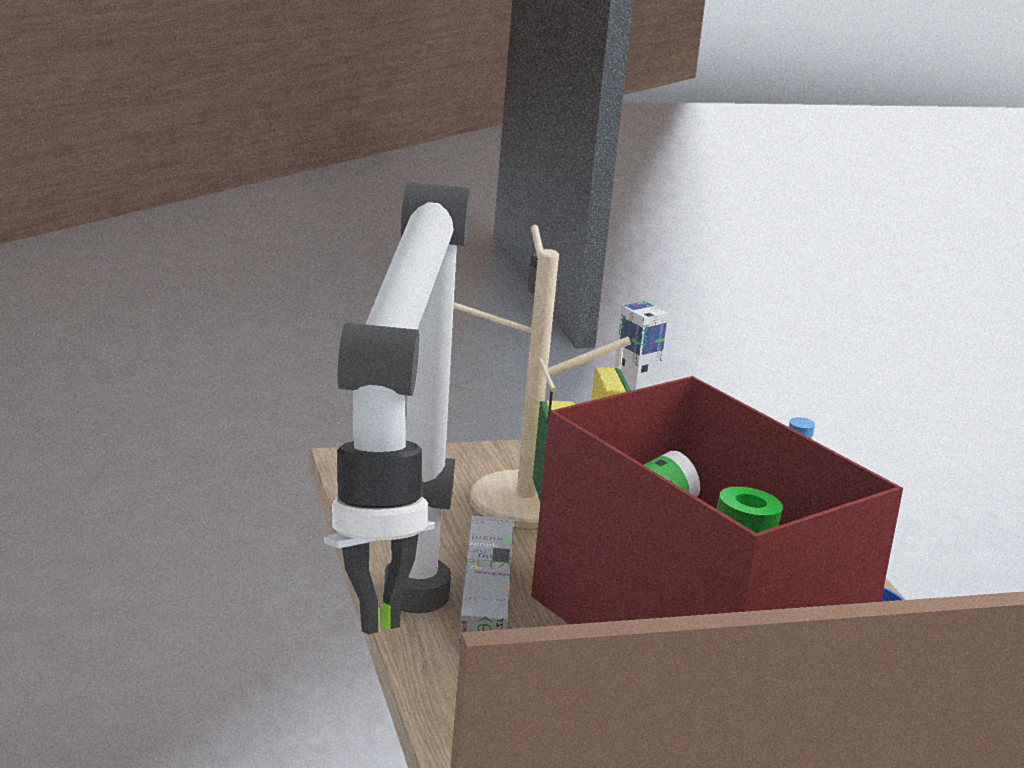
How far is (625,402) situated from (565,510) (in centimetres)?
13.7

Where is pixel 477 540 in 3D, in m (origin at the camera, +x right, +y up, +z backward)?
(-0.038, -0.171, -1.815)

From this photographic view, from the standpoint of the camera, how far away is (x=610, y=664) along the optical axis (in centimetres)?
130.5

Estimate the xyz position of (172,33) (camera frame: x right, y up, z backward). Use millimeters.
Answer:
(-965, 996, -4734)

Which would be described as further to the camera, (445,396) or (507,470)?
(507,470)

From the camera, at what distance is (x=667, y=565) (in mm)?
1597

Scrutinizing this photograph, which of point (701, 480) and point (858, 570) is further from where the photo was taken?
point (701, 480)

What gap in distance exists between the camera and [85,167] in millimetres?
4640

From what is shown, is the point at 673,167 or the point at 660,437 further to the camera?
the point at 673,167

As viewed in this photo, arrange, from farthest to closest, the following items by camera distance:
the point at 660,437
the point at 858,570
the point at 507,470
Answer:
the point at 507,470
the point at 660,437
the point at 858,570

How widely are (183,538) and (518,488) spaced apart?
1.32 metres

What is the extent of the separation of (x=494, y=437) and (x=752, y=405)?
0.67m

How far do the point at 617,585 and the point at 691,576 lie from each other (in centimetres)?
11.5

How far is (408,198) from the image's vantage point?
4.892 feet

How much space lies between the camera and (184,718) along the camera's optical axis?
2609 millimetres

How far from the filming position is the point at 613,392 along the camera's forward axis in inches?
73.62

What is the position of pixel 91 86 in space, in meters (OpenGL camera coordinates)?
(-1.154, 0.816, -4.569)

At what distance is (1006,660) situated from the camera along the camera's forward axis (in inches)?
55.58

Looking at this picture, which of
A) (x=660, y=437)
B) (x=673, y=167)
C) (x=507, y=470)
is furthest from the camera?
(x=673, y=167)

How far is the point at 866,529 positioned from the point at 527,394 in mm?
476

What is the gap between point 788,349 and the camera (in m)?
4.26

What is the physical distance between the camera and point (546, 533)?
174.7 cm

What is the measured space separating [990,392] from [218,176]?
93.09 inches
